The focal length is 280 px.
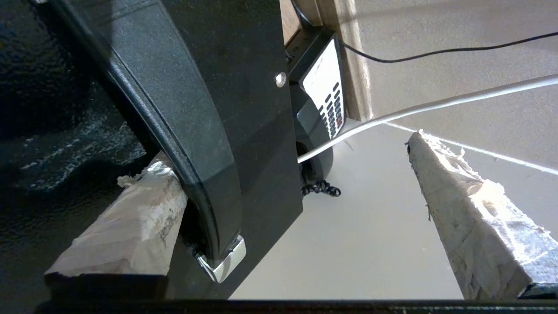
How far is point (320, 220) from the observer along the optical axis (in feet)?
1.577

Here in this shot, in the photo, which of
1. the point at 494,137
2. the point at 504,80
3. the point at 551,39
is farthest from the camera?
the point at 494,137

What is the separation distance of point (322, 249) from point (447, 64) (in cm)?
31.9

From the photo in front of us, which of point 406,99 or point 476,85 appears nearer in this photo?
point 476,85

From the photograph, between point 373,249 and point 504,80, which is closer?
point 504,80

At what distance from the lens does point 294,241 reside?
1.577 ft

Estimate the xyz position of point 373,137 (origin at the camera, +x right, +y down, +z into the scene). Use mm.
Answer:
(177, -42, 525)

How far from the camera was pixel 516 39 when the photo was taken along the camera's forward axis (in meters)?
0.266

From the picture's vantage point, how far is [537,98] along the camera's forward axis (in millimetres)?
308

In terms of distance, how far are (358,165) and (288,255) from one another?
20.2 cm

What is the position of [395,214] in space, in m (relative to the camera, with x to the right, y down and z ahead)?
(0.183, 0.087, 0.439)

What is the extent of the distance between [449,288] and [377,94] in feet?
0.991

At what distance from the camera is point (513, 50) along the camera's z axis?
0.276 metres

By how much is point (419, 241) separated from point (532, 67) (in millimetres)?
254

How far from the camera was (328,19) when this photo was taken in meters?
0.378

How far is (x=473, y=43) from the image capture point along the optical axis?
0.294 metres

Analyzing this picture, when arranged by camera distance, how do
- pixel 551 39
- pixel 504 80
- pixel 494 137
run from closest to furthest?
pixel 551 39
pixel 504 80
pixel 494 137

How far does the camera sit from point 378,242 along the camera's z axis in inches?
16.86

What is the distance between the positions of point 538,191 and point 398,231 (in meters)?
0.195

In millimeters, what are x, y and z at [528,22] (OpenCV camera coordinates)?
(226, -125, 250)

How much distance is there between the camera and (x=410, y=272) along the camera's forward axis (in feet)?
1.288

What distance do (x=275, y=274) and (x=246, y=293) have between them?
0.060 m

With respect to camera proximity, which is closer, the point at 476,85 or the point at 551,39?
the point at 551,39
